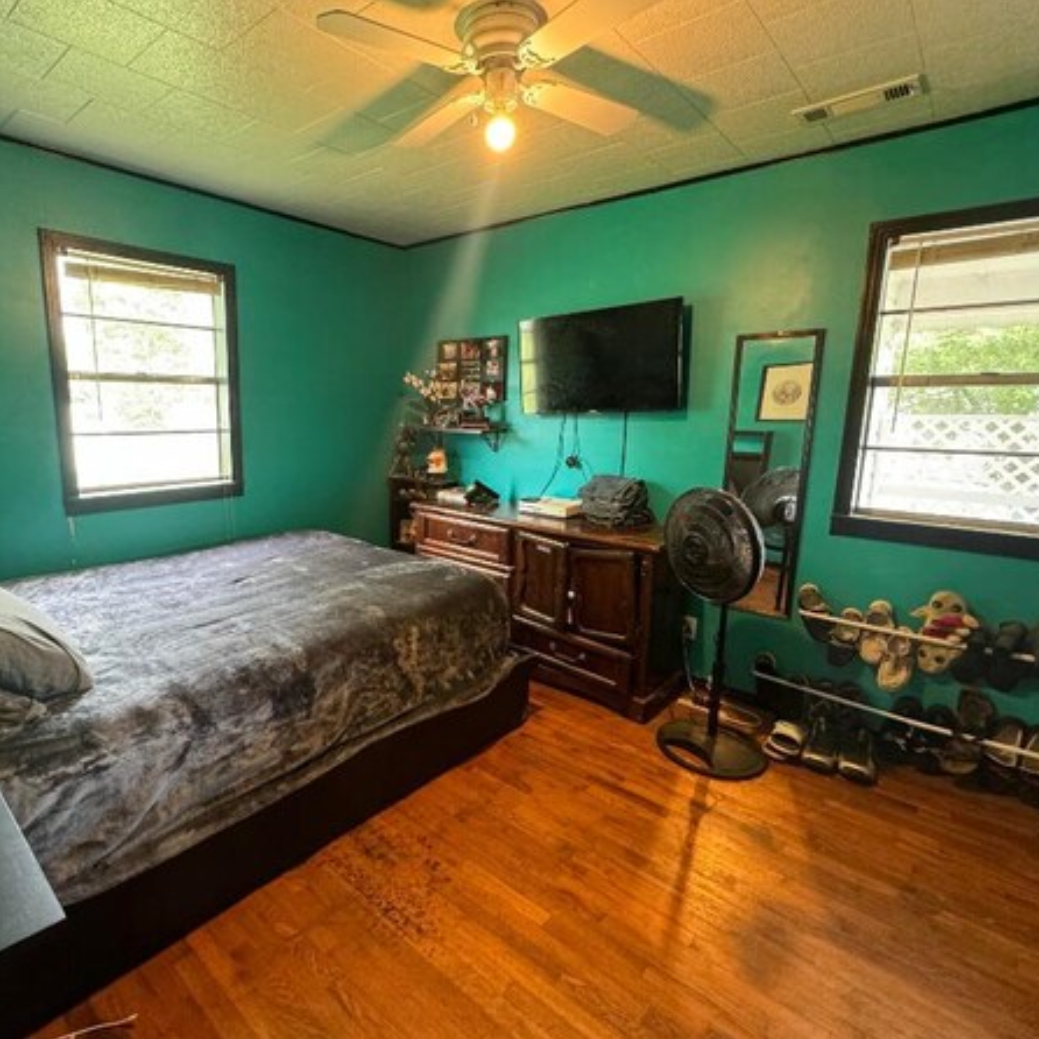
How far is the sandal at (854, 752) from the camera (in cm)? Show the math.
Endpoints: (857, 727), (857, 783)
Real span ~ 23.3 cm
Span in the image = 783 - 727 = 56 px
Focal length ~ 590 px
Depth = focal length * real span / span in the image = 590 * 23.3 / 56 = 245.5 cm
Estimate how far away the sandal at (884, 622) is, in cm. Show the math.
Endpoints: (882, 599), (871, 666)
Real span ~ 29.3 cm
Span in the image = sqrt((882 - 871)**2 + (666 - 599)**2) = 68 px
Depth = focal length * real span / span in the image = 590 * 29.3 / 68 = 254.2 cm
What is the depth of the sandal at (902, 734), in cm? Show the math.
Endpoints: (902, 694), (905, 763)
Real span ~ 29.4 cm
Span in the image = sqrt((905 - 902)**2 + (763 - 694)**2) = 69 px
Depth = focal length * real span / span in the image = 590 * 29.4 / 69 = 251.4 cm
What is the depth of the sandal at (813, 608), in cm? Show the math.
Endpoints: (802, 584), (828, 640)
Real span ~ 28.5 cm
Span in the image = sqrt((828 - 802)**2 + (640 - 584)**2) = 62 px
Depth = focal length * real span / span in the image = 590 * 28.5 / 62 = 271.2 cm
